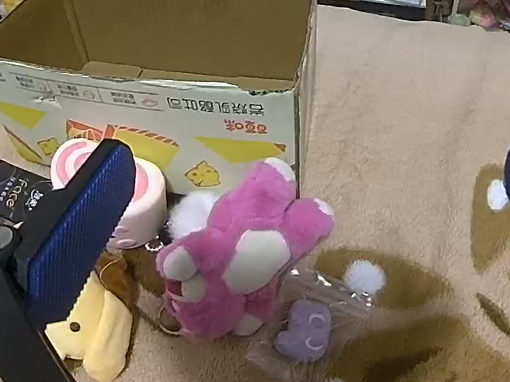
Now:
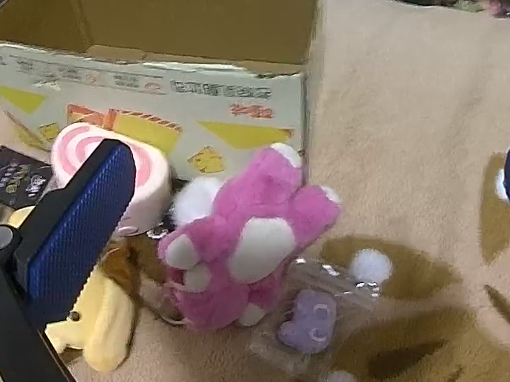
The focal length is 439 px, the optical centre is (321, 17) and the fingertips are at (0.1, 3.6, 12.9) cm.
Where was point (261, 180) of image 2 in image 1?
[256, 193]
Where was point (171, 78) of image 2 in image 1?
[167, 95]
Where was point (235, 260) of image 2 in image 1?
[231, 271]
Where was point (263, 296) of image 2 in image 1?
[260, 306]
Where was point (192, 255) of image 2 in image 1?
[189, 267]
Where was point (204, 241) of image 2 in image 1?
[201, 253]
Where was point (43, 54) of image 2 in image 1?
[41, 71]
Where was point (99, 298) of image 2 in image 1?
[98, 309]
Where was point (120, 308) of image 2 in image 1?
[118, 318]
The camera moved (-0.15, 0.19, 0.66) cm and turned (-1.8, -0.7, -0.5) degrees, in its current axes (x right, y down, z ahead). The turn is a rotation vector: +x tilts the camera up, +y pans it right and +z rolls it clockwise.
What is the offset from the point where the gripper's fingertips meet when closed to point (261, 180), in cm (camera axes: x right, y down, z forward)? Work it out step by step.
Match in image 1: (256, 193)
Lens distortion: too large to triangulate
Estimated depth: about 22.1 cm
Right of the camera: about -3.2 cm
Down from the camera: about 8.7 cm
From the fingertips = (right, down, depth) - fingertips = (-3.2, 8.7, 22.1) - (0.1, 3.6, 12.9) = (-3.3, 5.1, 9.2) cm
If I closed now, would that point be between the fingertips? no
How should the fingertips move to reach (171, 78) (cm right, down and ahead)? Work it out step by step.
Match in image 1: (167, 95)
Lens distortion: small
Corrected for the turn = (167, 95) rotated by (1.8, 0.7, 0.5) degrees = (173, 79)
Disparity in x = 173 - 171 = 2 px, too small to triangulate
Estimated depth: about 22.9 cm
Right of the camera: about -8.2 cm
Down from the camera: about 3.4 cm
From the fingertips = (right, down, depth) - fingertips = (-8.2, 3.4, 22.9) - (0.1, 3.6, 12.9) = (-8.3, -0.2, 10.0) cm
If I closed now, would that point be between the fingertips? no
